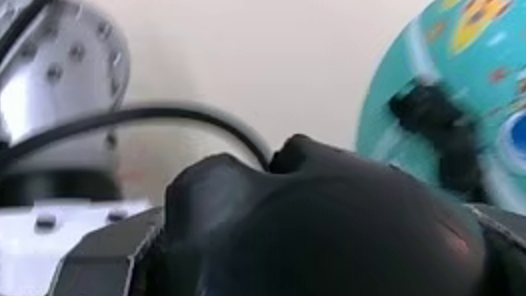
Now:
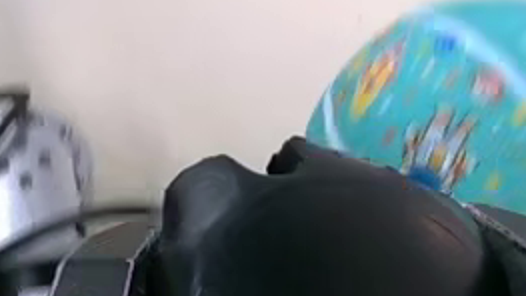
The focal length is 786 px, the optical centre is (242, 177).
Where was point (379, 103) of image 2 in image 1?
[487, 38]
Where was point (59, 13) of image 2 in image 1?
out of view
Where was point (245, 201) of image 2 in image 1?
on the gripper
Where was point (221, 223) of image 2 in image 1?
on the gripper
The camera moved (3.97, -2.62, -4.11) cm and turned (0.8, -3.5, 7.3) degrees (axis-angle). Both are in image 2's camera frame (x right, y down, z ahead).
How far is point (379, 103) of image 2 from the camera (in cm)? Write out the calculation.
In image 1: (487, 38)
Lens distortion: small
Without the rotation = (487, 38) rotated by (-0.8, 3.5, -7.3) degrees = (520, 13)
Shift in x = 520 - 379 = 141 px
Pixels from centre = 520 - 242 = 278 px
Depth = (focal length * move right - pixels from centre * move ahead) / shift = (786 * 3.97 - 278 * (-4.11)) / 141 = (3120.42 - (-1142.58)) / 141 = 4263 / 141 = 30.2 cm
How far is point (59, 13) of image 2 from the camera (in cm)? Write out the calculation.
In image 1: out of view, so can't triangulate
Estimated depth ~ 52.5 cm
